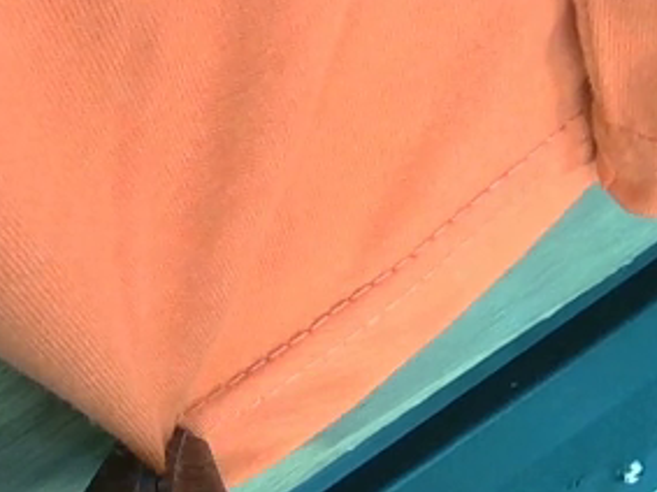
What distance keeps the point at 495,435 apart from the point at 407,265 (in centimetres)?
9.3

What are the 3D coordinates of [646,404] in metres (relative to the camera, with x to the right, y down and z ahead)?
(0.091, 0.047, 0.272)

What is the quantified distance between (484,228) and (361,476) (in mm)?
78

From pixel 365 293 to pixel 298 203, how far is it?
0.084 ft

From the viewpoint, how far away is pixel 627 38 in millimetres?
139

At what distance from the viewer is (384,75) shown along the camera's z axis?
0.126 m

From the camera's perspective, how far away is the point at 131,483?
4.37 inches

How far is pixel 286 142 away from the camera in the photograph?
11.8cm

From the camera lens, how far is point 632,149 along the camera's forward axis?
15.3 centimetres

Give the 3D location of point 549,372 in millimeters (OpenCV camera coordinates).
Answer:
(53, 31, 226)

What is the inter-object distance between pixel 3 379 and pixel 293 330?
0.149 feet

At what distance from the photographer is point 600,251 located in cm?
19.9

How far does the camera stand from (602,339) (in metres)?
0.231

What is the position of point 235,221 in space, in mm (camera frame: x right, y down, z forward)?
(-12, -3, 120)

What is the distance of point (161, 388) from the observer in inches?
5.00

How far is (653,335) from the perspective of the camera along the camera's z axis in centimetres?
24.7

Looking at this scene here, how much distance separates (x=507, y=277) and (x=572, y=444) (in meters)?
0.097
